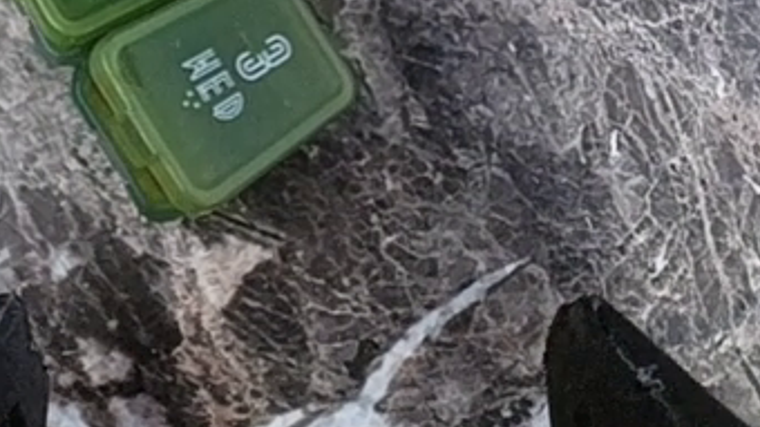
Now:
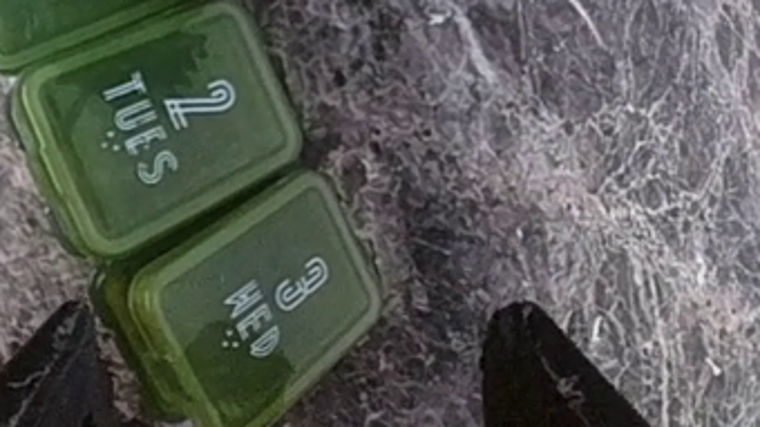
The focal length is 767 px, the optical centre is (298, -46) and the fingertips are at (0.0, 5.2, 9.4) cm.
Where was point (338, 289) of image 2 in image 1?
[304, 66]
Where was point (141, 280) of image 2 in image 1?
[101, 48]
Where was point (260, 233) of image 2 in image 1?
[216, 9]
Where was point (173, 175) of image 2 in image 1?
out of view
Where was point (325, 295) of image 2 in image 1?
[291, 70]
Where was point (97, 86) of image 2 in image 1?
out of view
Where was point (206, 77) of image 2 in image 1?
out of view
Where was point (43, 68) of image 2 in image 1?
out of view
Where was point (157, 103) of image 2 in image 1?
out of view
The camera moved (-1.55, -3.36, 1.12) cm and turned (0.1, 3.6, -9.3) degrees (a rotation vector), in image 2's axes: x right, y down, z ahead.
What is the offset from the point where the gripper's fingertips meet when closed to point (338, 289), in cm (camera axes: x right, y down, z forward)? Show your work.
In image 1: (304, 66)
Lens distortion: too large to triangulate
Depth: about 10.9 cm
Right of the camera: about 0.6 cm
Down from the camera: about 5.1 cm
From the fingertips = (right, down, depth) - fingertips = (0.6, 5.1, 10.9) - (0.0, 5.2, 9.4) = (0.6, -0.1, 1.5) cm
Between the fingers? maybe
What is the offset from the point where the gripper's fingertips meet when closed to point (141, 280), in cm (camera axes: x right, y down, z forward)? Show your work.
In image 1: (101, 48)
Lens distortion: too large to triangulate
Depth: about 9.0 cm
Right of the camera: about -2.0 cm
Down from the camera: about 4.1 cm
From the fingertips = (right, down, depth) - fingertips = (-2.0, 4.1, 9.0) - (0.0, 5.2, 9.4) = (-2.0, -1.1, -0.4) cm
Between the fingers? maybe
